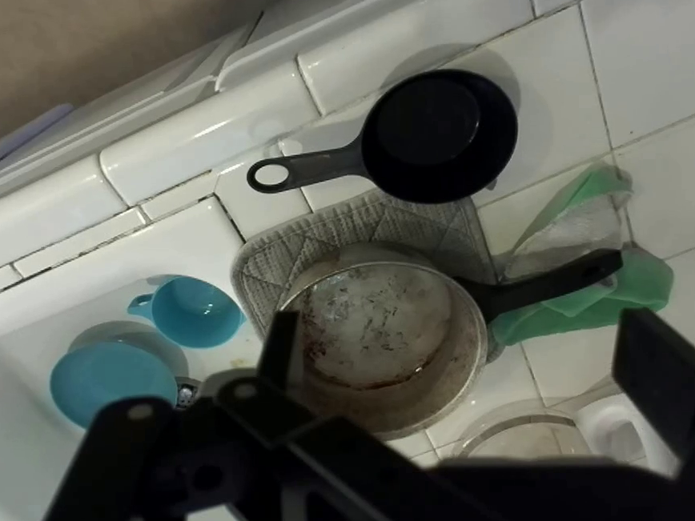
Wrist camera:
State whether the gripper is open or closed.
open

What is the depth value of the point at <641, 368>? Tell me briefly.
Looks like 5.7 inches.

Not the pixel distance, the real one: how far is the grey pot holder at <348, 232> from the metal pot at <389, 328>? Tell me briefly.
Estimated: 3.7 inches.

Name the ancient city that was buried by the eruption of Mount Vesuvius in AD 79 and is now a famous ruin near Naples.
The city was Pompeii.

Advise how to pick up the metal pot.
Grip it firmly by its black handle and keep it level as you lift.

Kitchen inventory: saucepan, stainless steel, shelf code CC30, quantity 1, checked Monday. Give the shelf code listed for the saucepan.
CC30

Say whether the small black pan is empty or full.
empty

